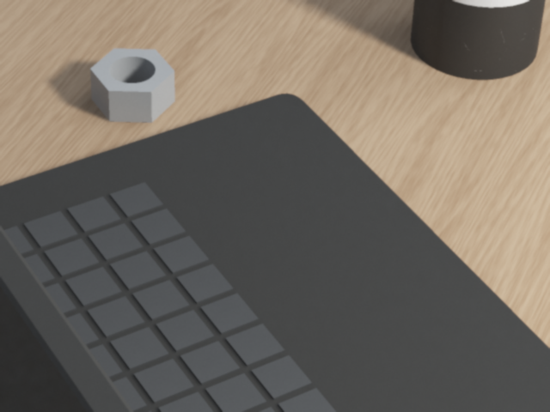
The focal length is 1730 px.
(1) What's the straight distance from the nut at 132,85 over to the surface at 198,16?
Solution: 8.6 cm.
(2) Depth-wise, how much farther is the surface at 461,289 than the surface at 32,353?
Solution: 29.1 cm.
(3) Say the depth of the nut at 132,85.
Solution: 75.0 cm.
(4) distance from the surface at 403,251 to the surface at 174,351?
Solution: 10.5 cm.
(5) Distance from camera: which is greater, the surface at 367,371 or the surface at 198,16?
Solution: The surface at 198,16.
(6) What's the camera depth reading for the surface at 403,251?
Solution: 67.9 cm.
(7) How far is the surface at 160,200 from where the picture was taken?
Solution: 69.9 cm.
